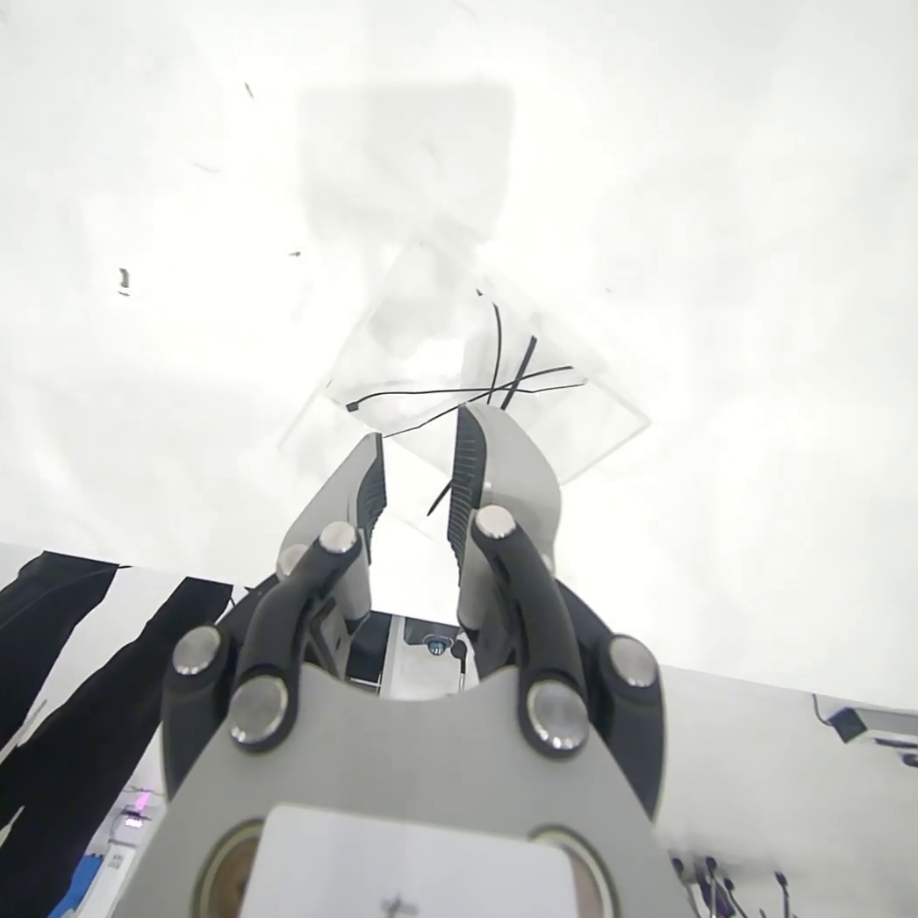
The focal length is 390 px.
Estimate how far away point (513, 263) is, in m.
0.140
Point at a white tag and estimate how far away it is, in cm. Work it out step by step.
Location: (325, 867)
Endpoints: (254, 865), (570, 865)
Apparent span = 570 - 254 = 316 px
Physical span ≈ 3.4 cm
Distance = focal length * physical span / apparent span = 390 * 3.4 / 316 = 4.2 cm
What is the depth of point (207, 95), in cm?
12.5
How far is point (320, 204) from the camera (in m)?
0.138
